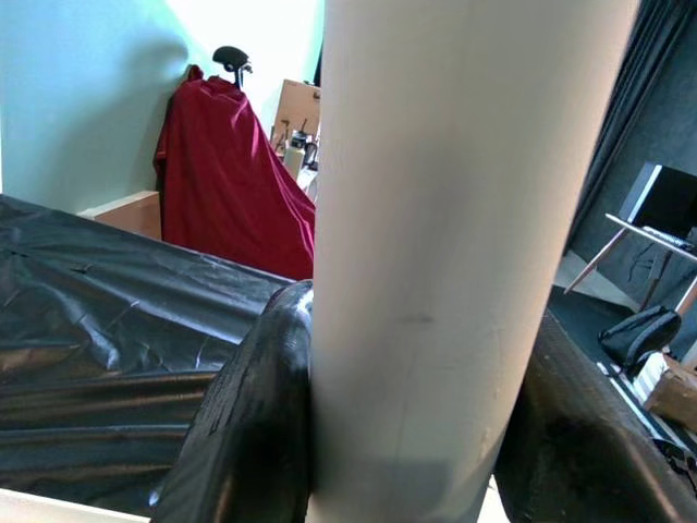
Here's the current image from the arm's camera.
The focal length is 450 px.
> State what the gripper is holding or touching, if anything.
The gripper appears to be holding a large, smooth, off-white cylinder between its black fingers.
> What's the camera's distance to the leg at pixel (457, 218)? (in centimetres) Number only.
5.6
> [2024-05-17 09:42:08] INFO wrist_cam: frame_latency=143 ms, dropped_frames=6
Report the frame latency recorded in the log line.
143 ms
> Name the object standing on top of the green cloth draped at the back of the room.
The draped cloth is red, not green; a black headrest-like object sticks up above it.
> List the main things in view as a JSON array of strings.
["pale cylinder", "black gripper fingers", "black plastic sheet", "draped cloth", "monitor", "table", "backpack", "cardboard box", "dark curtain", "wall"]
